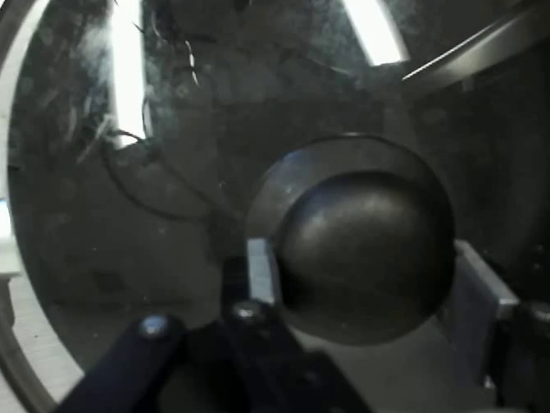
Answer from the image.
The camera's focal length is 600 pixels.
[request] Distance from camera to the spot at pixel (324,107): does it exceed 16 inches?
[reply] No.
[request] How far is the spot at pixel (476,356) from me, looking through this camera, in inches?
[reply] 5.6 inches.
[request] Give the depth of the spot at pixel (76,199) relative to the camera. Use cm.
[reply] 20.8 centimetres.
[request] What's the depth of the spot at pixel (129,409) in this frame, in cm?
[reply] 9.5 centimetres.
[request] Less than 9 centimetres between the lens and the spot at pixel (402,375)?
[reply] No.
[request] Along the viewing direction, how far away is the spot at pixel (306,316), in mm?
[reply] 158 millimetres.
